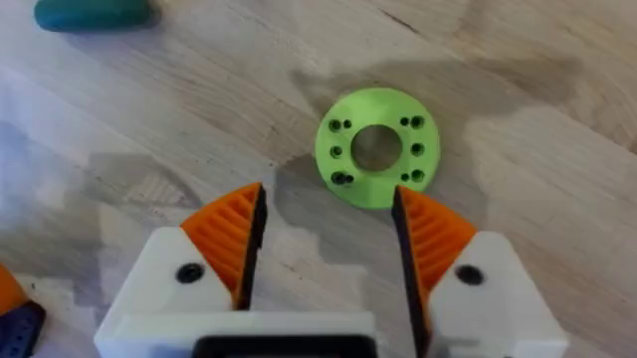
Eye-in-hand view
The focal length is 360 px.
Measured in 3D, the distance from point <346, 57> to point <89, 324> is 33.8 centimetres.
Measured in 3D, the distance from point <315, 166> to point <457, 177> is 11.1 centimetres.
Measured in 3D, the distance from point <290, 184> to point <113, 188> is 15.4 centimetres.
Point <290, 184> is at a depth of 29.6 centimetres.
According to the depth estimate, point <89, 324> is 34.2 centimetres from the camera.
